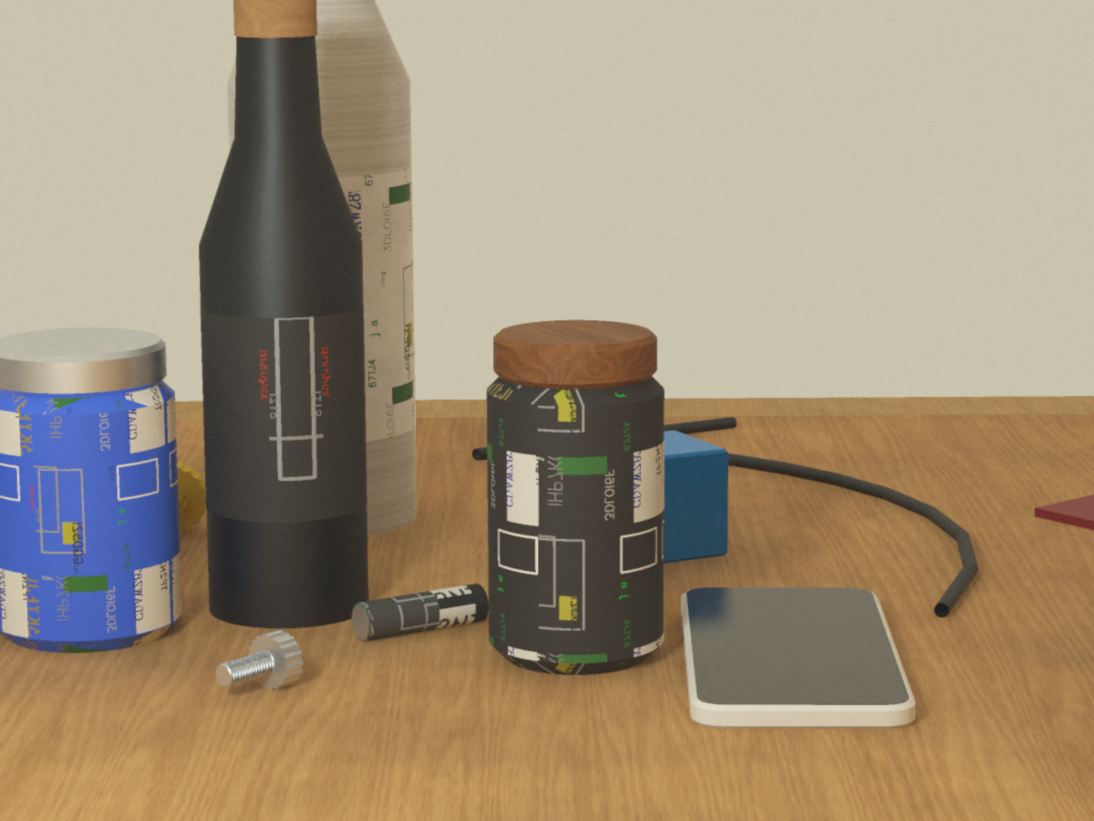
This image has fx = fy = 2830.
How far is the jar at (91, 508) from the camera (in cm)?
103.1
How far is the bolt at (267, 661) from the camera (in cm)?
96.5
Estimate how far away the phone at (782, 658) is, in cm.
97.0
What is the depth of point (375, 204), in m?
1.153
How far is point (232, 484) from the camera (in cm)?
103.1
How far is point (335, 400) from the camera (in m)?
1.028
